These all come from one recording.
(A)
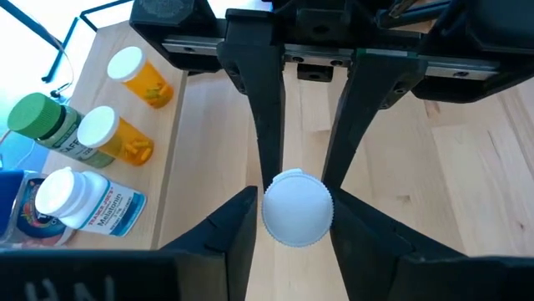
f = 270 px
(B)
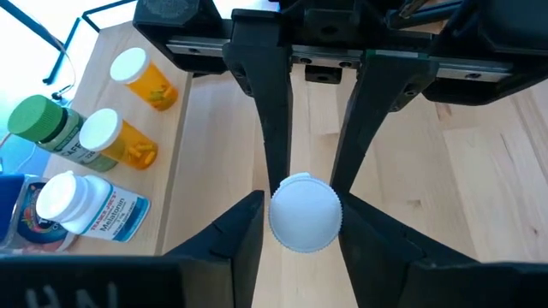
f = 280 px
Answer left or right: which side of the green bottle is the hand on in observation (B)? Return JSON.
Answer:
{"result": "right"}
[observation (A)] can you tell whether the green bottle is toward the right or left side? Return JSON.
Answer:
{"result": "left"}
